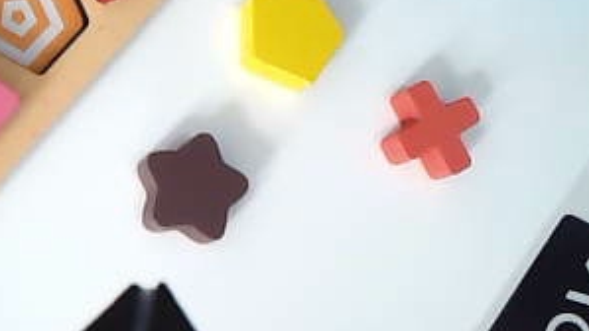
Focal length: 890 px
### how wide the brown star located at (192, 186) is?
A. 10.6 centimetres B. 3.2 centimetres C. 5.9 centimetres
B.

